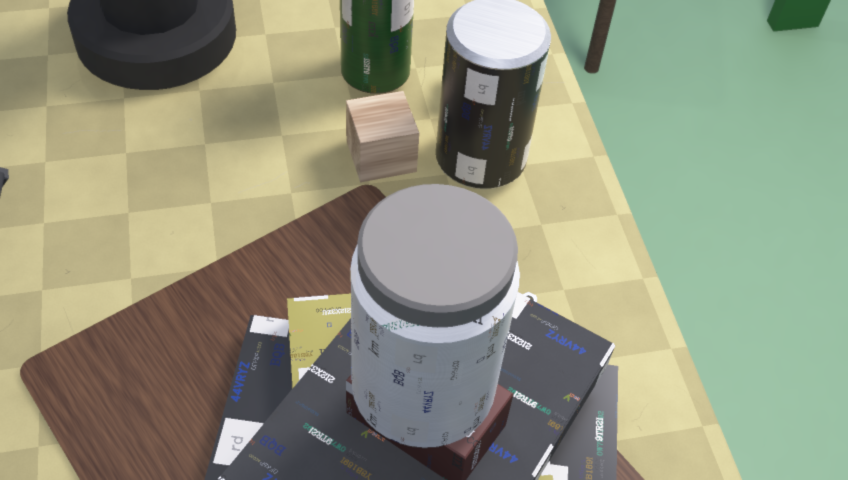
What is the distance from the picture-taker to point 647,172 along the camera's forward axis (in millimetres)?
1758

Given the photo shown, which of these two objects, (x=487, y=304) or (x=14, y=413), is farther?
(x=14, y=413)

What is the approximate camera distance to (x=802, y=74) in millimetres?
1930

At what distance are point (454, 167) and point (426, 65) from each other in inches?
4.83

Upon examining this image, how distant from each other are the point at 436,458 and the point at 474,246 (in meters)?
0.143

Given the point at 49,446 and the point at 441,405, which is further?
the point at 49,446

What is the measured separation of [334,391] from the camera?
55.2 centimetres

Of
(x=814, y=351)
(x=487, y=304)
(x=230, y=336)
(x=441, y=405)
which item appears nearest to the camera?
(x=487, y=304)

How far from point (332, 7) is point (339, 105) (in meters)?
0.111

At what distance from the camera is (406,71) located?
2.514 ft

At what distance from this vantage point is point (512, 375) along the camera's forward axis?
0.564 m

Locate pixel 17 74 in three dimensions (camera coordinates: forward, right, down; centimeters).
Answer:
(76.4, -30.4, -12.4)

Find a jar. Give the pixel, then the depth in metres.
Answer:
[431, 312], 0.401 metres

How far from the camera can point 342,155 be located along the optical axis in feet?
2.400

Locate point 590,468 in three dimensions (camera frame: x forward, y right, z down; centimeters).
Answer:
(57.7, 9.4, 12.9)

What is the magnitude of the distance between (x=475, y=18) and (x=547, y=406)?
24.9 cm

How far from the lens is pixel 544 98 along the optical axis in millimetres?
777

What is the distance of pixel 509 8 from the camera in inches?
25.65
